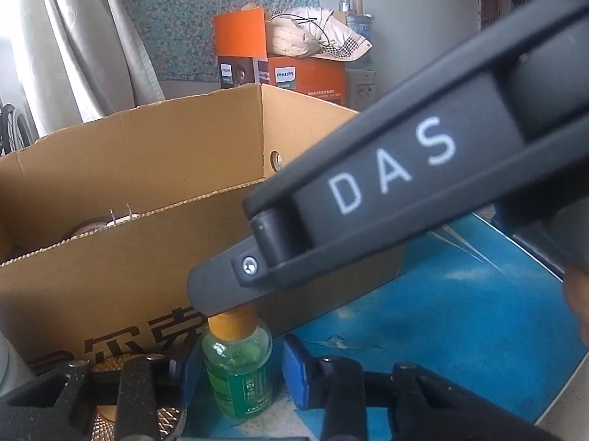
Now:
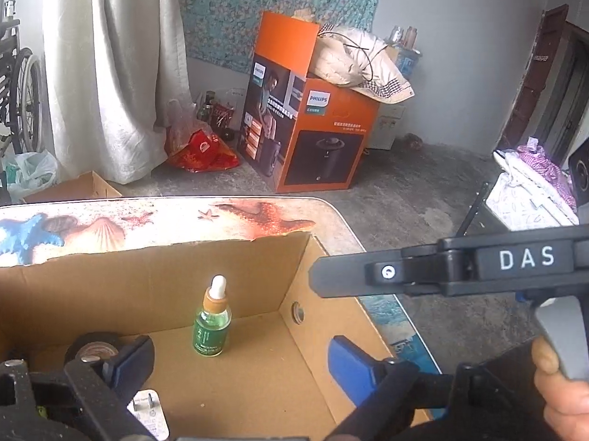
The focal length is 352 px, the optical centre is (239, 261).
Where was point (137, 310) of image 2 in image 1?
[125, 185]
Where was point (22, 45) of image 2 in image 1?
[4, 102]
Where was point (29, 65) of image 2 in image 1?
[15, 119]
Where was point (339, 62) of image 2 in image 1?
[292, 35]
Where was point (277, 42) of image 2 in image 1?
[233, 38]
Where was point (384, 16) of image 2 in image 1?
out of view
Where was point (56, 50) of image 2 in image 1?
[34, 89]
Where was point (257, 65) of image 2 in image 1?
[223, 66]
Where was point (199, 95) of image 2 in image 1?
hidden
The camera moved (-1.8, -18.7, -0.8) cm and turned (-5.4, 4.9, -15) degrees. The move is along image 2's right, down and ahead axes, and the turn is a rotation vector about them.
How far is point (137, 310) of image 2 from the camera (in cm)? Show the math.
Match in image 1: (125, 185)
Lens distortion: too large to triangulate
Estimated depth ≈ 32.9 cm
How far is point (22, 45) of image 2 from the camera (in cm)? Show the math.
Match in image 1: (4, 102)
Lens distortion: too large to triangulate
Estimated depth ≈ 107.3 cm
